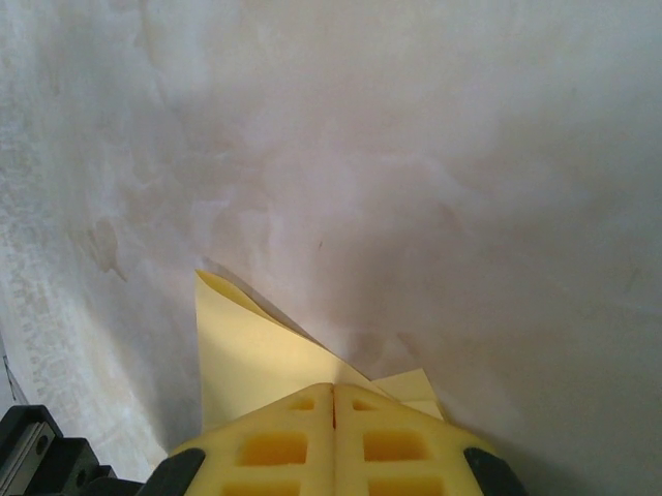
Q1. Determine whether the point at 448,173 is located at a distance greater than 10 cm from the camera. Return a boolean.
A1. false

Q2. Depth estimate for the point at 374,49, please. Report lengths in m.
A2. 0.068 m

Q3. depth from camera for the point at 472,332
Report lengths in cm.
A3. 6.7 cm

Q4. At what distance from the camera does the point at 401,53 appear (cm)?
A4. 6.5 cm

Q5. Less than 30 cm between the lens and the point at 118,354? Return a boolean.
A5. true

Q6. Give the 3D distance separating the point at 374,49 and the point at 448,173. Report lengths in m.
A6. 0.025 m

